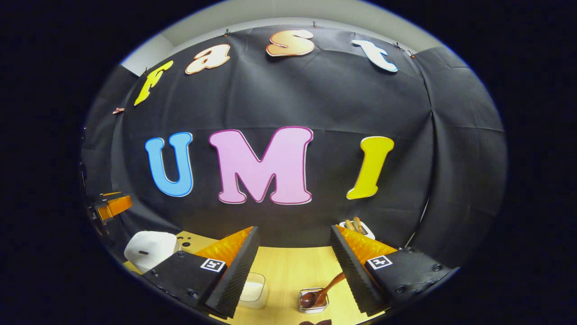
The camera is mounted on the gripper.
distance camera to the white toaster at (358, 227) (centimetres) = 52.6
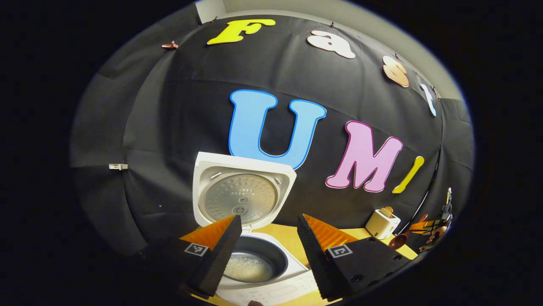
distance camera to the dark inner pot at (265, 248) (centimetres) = 32.6
